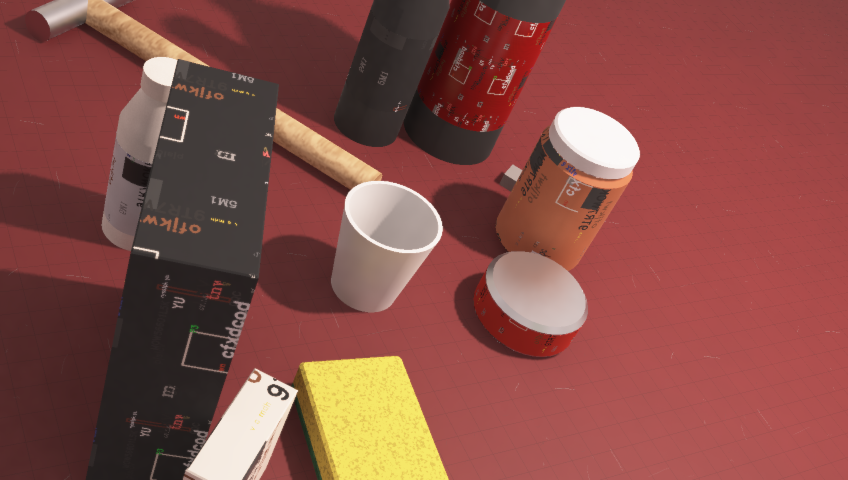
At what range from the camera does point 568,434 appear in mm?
702

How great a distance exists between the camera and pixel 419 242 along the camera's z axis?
720mm

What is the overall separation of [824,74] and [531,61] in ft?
2.169

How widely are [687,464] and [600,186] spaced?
0.216 metres

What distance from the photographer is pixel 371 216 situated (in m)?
0.727

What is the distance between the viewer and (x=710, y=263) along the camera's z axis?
913 millimetres

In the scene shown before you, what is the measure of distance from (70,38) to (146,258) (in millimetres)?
474

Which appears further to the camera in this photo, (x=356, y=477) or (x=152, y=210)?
(x=356, y=477)

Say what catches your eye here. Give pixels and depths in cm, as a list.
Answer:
- can (530, 304): 73.4 cm
- cup (371, 262): 67.7 cm

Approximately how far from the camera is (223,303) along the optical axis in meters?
0.454

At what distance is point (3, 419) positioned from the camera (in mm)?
565

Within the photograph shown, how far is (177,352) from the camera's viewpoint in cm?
47.6

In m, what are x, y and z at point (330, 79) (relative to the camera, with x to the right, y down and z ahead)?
(-0.088, -0.150, 0.918)

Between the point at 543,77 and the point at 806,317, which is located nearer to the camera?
the point at 806,317

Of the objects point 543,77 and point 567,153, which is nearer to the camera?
point 567,153

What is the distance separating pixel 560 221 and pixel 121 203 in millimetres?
333

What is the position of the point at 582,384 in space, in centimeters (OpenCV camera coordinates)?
(12.0, 10.9, 74.3)

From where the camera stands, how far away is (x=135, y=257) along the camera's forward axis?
431 mm
